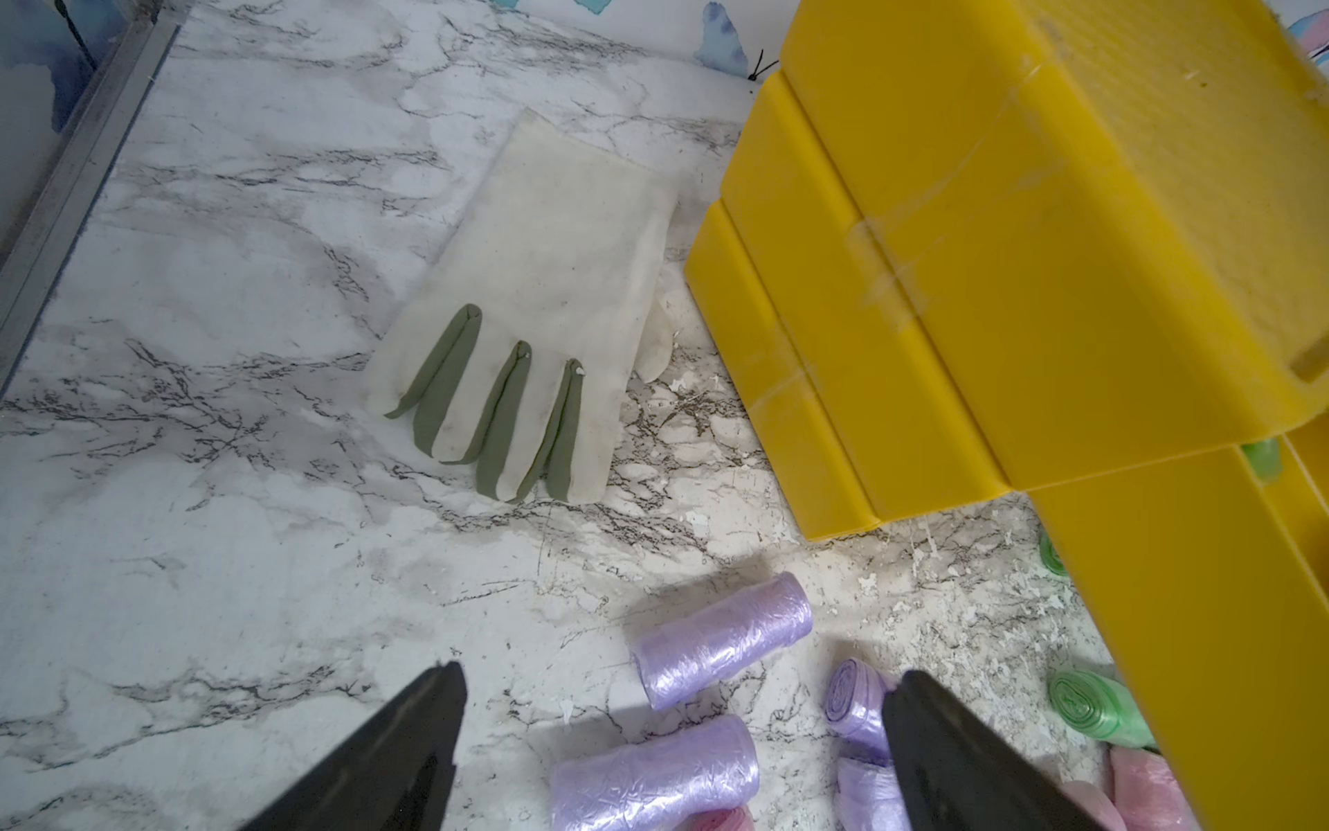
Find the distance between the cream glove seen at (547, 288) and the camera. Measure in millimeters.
311 millimeters
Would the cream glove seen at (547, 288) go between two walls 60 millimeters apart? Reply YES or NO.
NO
